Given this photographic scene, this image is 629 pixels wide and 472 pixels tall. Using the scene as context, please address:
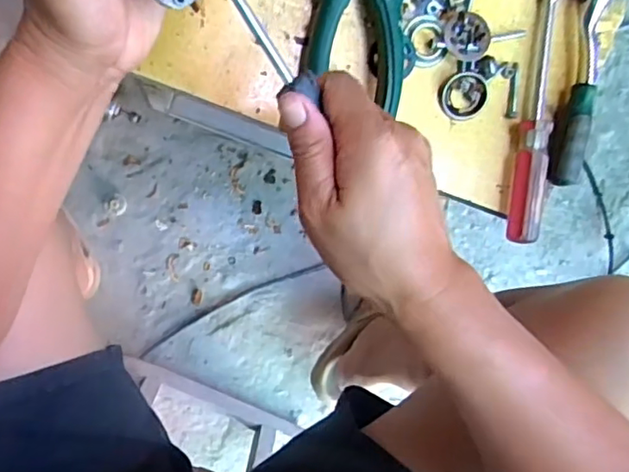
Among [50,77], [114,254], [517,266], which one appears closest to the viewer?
[50,77]

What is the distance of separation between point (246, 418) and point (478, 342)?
1.907 ft

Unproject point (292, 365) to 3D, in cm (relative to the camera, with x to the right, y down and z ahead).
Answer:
(-3.4, 19.1, 84.9)

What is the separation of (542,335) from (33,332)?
32.8cm

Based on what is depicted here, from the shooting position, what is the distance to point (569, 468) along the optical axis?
30.6cm

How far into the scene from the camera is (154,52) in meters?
0.369

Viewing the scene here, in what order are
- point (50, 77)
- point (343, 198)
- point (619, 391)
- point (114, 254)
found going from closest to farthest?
point (50, 77) < point (343, 198) < point (619, 391) < point (114, 254)

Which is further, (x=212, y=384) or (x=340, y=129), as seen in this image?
(x=212, y=384)

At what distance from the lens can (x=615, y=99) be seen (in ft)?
3.090

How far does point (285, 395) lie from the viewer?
84.5cm

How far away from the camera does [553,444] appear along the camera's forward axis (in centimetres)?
30.7

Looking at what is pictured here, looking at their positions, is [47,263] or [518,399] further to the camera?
[47,263]

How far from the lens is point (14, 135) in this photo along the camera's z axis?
258 mm

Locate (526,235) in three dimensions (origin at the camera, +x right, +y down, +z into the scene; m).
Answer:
(0.146, 0.000, 0.421)

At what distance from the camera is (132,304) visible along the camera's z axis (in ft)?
2.584

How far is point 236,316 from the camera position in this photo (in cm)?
82.7

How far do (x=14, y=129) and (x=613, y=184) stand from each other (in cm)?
90.4

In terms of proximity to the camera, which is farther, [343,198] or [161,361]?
[161,361]

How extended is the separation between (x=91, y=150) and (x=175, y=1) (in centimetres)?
57.0

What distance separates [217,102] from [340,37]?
95 millimetres

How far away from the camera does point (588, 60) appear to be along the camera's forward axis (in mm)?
429

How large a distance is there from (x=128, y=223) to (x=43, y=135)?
21.06 inches

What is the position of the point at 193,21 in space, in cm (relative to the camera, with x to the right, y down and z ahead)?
(-7.9, -13.7, 37.6)
